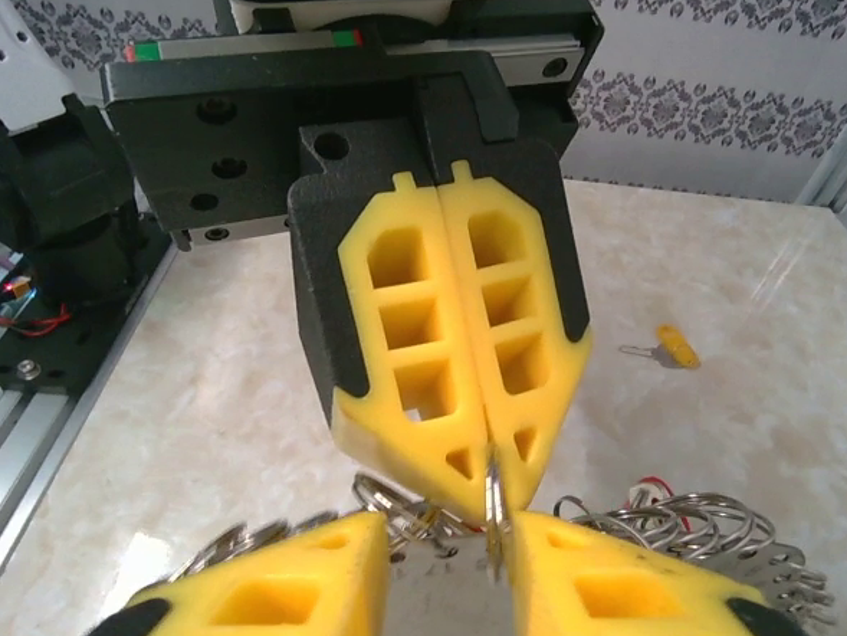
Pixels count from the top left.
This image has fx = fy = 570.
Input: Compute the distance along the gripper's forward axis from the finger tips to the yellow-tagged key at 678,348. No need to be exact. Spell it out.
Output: Fourteen inches.
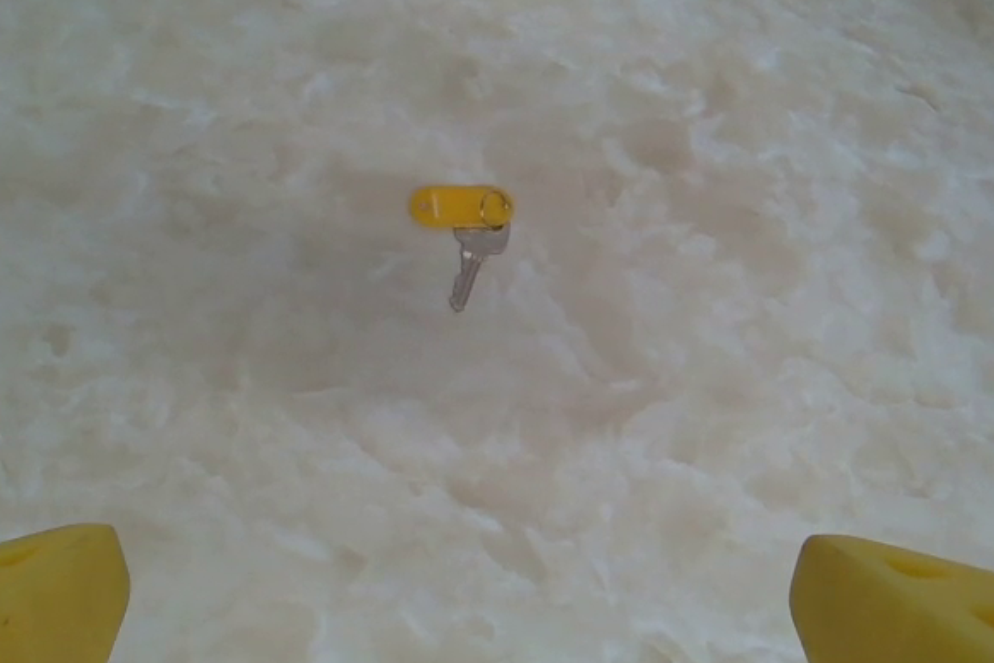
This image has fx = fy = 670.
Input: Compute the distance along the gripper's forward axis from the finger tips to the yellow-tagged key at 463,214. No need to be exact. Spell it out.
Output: Nine inches.
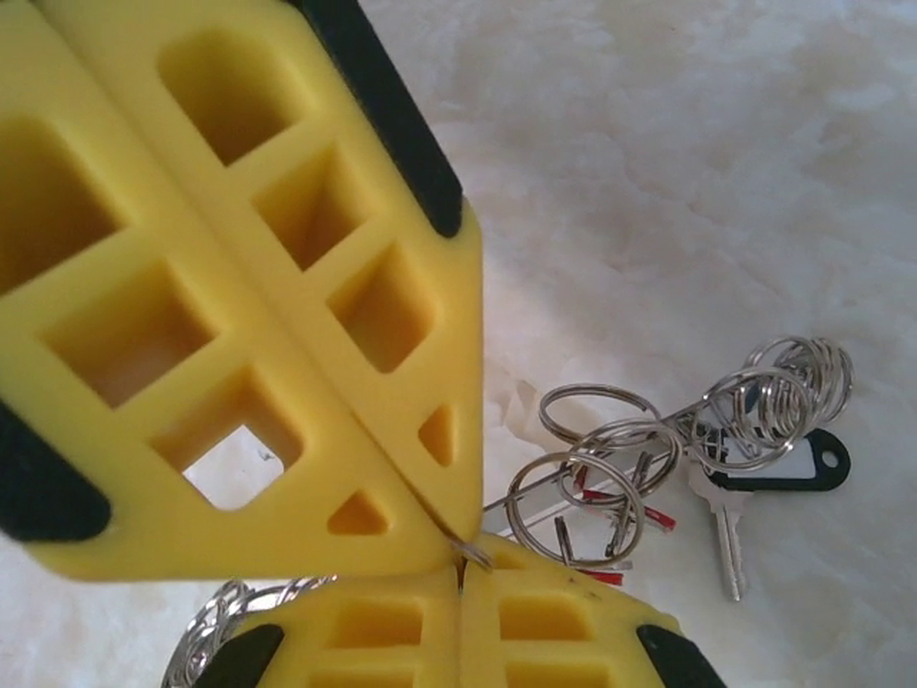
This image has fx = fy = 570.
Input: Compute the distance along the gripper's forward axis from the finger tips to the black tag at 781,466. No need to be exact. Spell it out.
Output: Four inches.
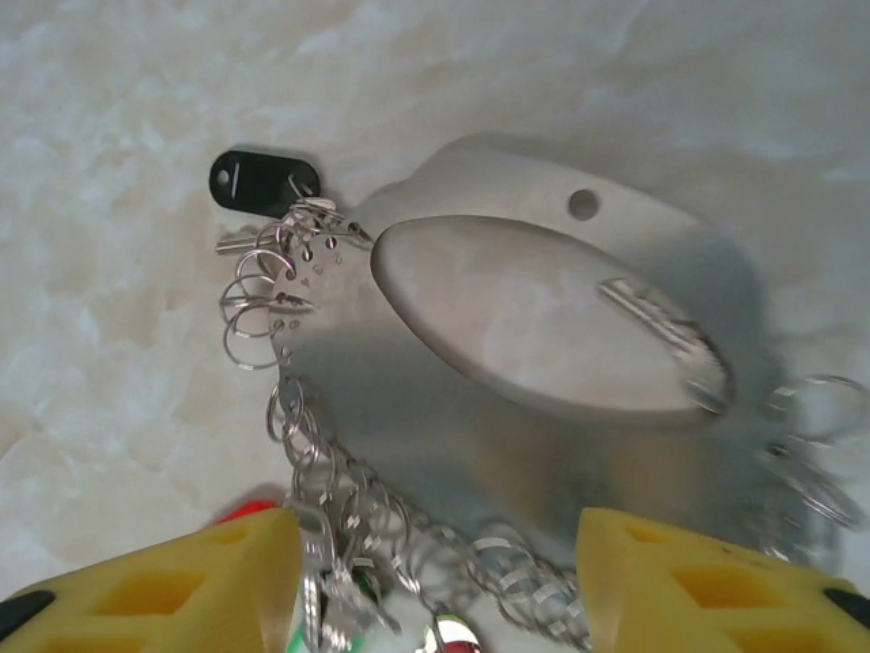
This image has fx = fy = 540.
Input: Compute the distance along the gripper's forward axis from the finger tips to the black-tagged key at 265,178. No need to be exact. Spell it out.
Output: Five inches.
